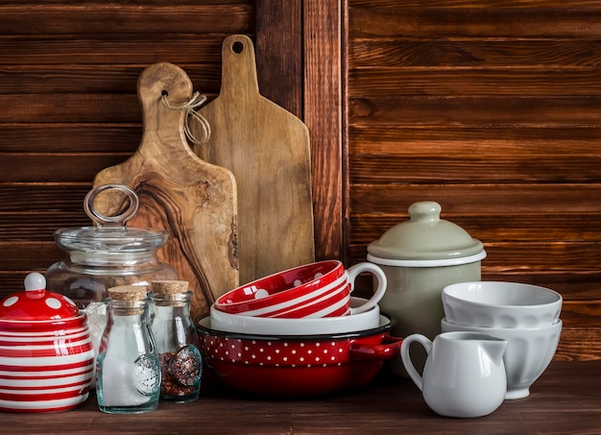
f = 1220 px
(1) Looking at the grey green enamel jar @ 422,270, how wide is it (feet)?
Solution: roughly 0.4 feet
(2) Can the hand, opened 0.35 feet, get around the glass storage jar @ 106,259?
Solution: no
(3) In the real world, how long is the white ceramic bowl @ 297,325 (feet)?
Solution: roughly 0.6 feet
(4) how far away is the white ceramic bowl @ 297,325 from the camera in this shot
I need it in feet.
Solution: roughly 4.5 feet
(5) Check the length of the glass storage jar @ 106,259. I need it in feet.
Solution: roughly 0.8 feet
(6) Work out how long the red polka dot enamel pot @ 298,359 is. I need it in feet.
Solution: roughly 0.7 feet
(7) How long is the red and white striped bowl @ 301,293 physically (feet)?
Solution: roughly 0.6 feet
